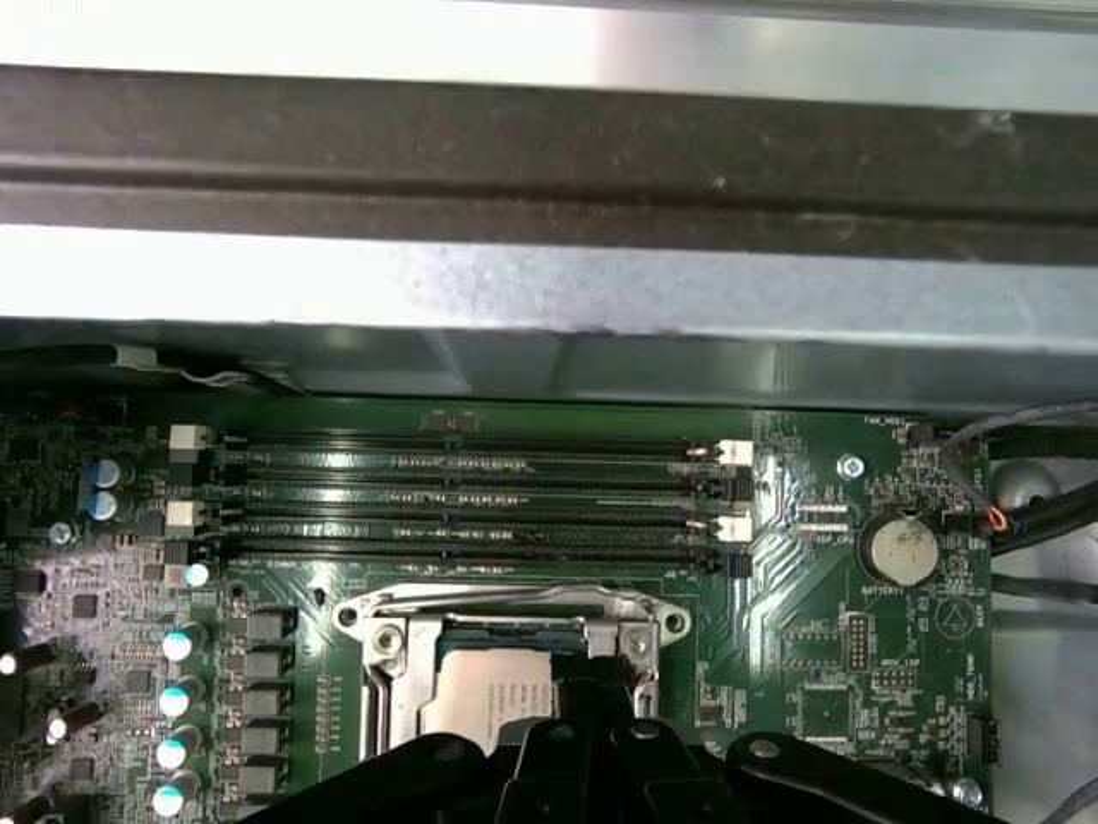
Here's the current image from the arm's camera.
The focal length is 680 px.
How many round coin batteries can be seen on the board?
There is one coin battery.

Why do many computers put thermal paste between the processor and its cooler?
It fills tiny air gaps so heat passes more easily from the processor to the cooler.

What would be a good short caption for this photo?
A robot gripper at work above a computer motherboard.

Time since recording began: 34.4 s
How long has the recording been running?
34.4 s

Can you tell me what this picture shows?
A black gripper reaches over a green circuit board with a processor in its socket, below a wide metal bar that crosses the view.

What does the round coin battery seen at column 896, row 550 measure across? Measure in cm. Tell me briefly.
2.3 centimetres, roughly.

